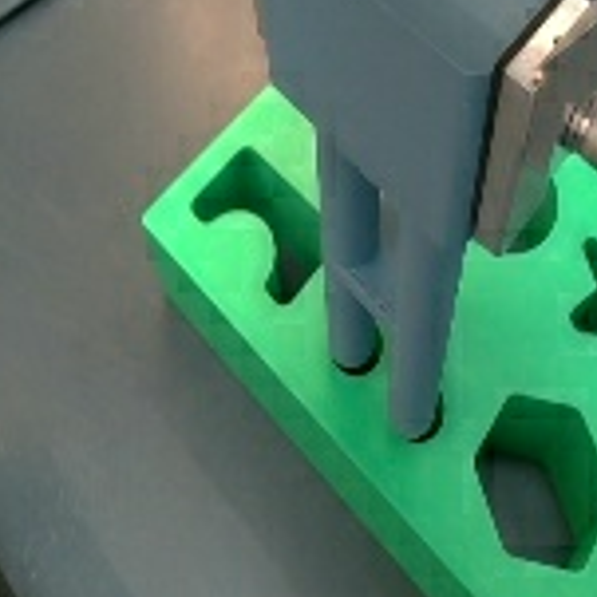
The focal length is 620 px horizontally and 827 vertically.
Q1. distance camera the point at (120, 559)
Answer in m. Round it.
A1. About 0.28 m

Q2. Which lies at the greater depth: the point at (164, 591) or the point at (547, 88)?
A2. The point at (164, 591)

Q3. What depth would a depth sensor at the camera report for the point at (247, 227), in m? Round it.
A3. About 0.28 m

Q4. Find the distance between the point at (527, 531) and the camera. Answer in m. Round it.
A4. About 0.27 m

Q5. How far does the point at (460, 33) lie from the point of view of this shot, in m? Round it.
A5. About 0.11 m

